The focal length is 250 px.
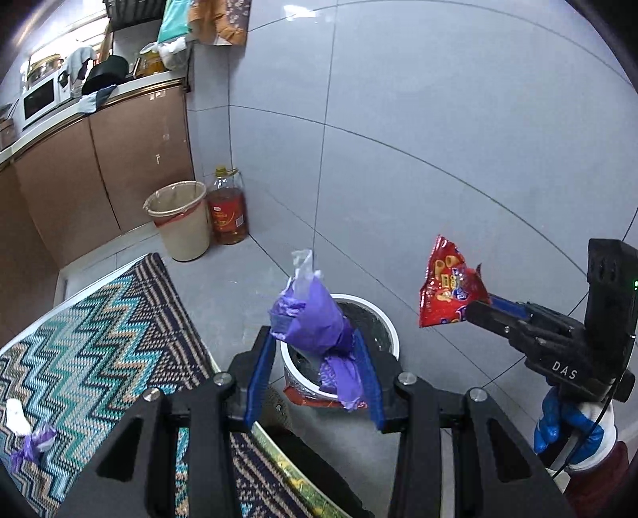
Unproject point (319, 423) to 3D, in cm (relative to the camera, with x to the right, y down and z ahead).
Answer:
(0.9, 42.4, 57.3)

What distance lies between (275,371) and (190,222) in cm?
63.7

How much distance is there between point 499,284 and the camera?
0.320 m

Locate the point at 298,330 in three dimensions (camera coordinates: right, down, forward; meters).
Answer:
(-0.008, 0.026, 0.100)

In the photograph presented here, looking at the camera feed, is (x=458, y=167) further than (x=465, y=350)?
No

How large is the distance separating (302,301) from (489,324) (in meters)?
0.142

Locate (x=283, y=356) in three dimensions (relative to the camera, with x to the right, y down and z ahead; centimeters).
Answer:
(-6.4, 17.1, 45.2)

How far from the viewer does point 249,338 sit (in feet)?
2.506

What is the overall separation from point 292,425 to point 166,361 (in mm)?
485

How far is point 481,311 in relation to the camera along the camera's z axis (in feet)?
0.495

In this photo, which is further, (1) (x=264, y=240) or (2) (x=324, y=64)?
(1) (x=264, y=240)

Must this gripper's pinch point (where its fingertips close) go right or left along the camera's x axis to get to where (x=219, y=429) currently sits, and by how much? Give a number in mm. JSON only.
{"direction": "left", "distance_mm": 26}

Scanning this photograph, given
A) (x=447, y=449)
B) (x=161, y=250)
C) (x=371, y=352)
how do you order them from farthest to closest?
(x=161, y=250), (x=447, y=449), (x=371, y=352)

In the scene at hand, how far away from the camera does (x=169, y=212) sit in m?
0.765

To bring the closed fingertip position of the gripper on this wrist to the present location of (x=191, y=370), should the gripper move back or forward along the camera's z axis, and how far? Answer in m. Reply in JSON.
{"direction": "forward", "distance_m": 0.083}

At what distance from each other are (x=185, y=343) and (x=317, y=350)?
19.9 cm

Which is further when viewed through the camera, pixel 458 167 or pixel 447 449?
pixel 447 449

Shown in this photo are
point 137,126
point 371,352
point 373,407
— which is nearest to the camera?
point 373,407

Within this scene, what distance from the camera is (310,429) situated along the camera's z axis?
559mm

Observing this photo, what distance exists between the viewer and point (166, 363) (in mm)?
213

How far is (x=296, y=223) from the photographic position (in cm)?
75.5

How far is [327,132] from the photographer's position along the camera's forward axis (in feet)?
1.592

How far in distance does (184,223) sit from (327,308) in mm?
910

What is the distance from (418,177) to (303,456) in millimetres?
545

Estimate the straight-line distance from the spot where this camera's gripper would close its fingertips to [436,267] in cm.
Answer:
13.0

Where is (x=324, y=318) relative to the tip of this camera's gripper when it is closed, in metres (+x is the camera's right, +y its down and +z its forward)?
(0.004, -0.013, -0.025)

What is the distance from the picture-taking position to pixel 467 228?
33.6cm
